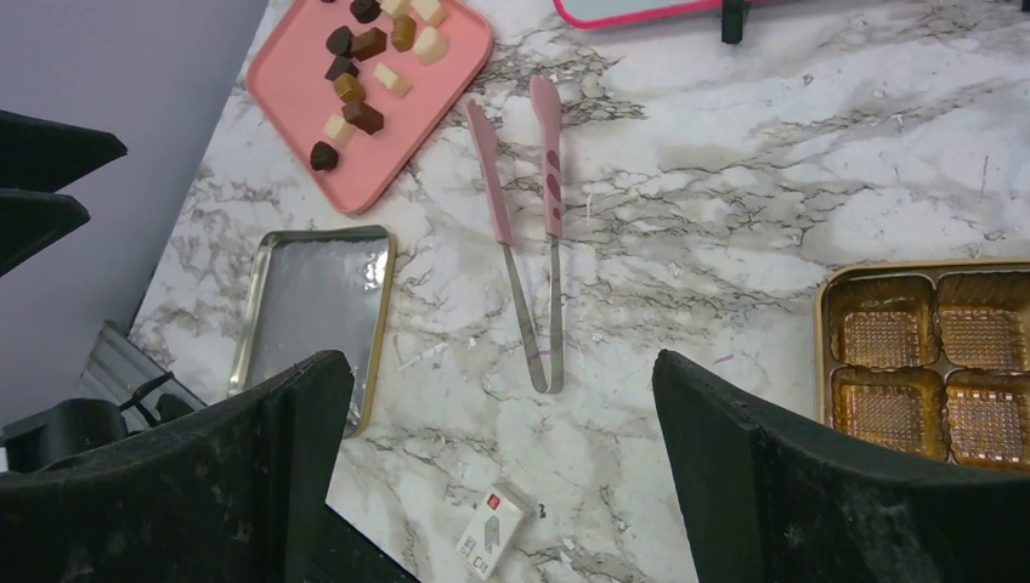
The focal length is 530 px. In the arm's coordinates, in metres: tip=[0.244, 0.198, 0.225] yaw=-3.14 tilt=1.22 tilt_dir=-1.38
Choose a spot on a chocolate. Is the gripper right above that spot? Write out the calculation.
Chocolate: at (362, 115)
Spot straight below the gripper: (671, 411)
Offset right in the picture ≈ -0.246 m
Offset up in the picture ≈ 0.274 m
Picture right, in the arm's axes = (cos(yaw), sin(yaw)) = (cos(-3.14), sin(-3.14)) = (-1.000, -0.002)
Picture up, in the arm's axes = (-sin(yaw), cos(yaw)) = (0.002, -1.000)
Move = offset right × picture right + offset up × picture up = -0.246 × (-1.000, -0.002) + 0.274 × (0.002, -1.000) = (0.247, -0.274) m
New position = tip + move = (0.244, 0.198) + (0.247, -0.274) = (0.491, -0.076) m
Distance to move = √(0.247² + (-0.274)²) = 0.369 m
Lined up (within 0.02 m)? 0.369 ≥ 0.02, so no
